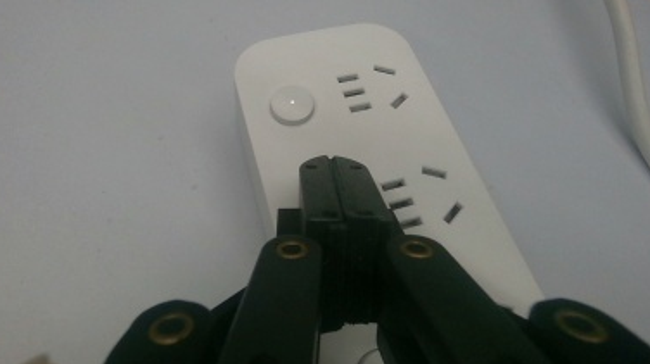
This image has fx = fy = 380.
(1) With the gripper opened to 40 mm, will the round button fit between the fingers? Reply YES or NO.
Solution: YES
